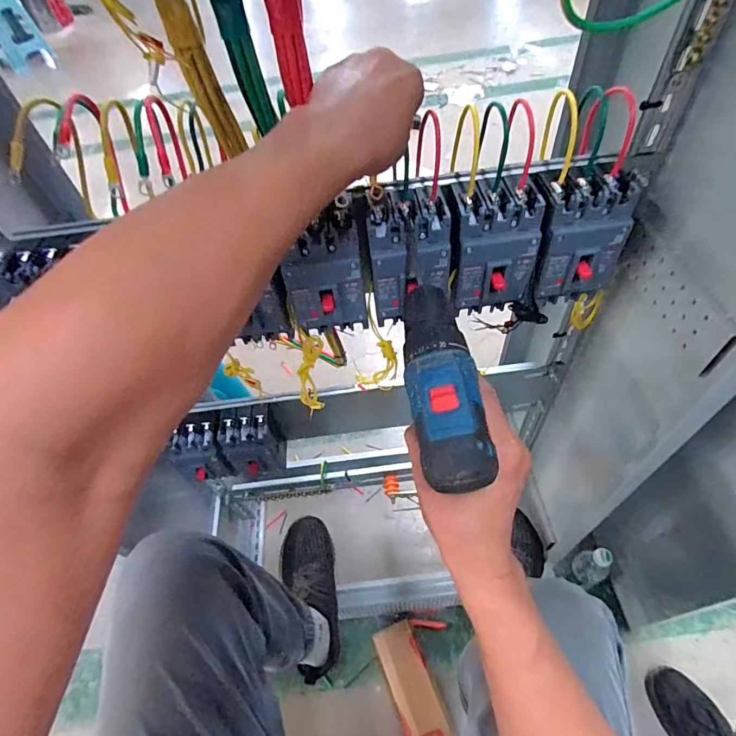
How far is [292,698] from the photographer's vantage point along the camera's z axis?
968 mm

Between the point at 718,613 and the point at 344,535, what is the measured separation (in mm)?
867

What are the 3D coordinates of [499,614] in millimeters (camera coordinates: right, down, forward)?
(88, 166, 293)

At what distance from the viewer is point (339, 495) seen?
1174 mm

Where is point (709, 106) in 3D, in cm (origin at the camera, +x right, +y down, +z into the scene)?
(30.1, -23.0, 38.3)

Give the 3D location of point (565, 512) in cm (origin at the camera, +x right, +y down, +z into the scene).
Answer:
(35.7, 26.2, 78.6)

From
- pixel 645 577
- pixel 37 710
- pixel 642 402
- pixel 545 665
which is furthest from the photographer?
pixel 645 577

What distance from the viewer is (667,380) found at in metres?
0.460

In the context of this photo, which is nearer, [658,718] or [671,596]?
[671,596]

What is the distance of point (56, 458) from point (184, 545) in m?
0.328

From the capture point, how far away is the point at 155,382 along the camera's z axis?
0.592 feet

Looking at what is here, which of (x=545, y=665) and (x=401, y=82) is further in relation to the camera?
(x=401, y=82)

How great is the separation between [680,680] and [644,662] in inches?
2.55

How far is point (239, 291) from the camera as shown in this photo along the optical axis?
21.3cm

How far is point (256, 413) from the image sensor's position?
674mm

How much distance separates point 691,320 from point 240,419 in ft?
1.904

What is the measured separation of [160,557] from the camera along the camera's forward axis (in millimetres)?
428

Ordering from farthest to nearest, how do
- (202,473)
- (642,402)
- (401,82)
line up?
(202,473) → (642,402) → (401,82)

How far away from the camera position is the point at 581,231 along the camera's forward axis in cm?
39.9

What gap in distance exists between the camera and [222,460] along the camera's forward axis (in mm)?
685

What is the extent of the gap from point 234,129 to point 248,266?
205mm

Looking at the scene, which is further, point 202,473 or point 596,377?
point 202,473

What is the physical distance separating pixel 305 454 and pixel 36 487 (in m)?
1.176
